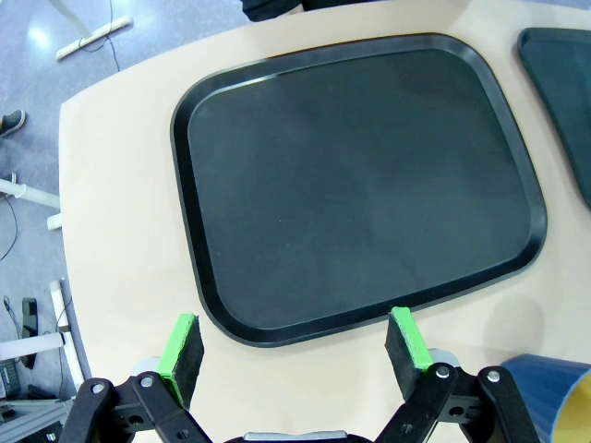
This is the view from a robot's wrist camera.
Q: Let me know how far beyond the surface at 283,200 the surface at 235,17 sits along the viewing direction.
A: 41.7 inches
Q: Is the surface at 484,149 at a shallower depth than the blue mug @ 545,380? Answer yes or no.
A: no
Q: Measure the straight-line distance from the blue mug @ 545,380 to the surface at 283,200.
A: 10.9 inches
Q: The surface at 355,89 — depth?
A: 12.2 inches
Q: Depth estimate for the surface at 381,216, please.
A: 11.5 inches
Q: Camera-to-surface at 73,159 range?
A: 12.7 inches
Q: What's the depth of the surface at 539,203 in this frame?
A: 10.8 inches
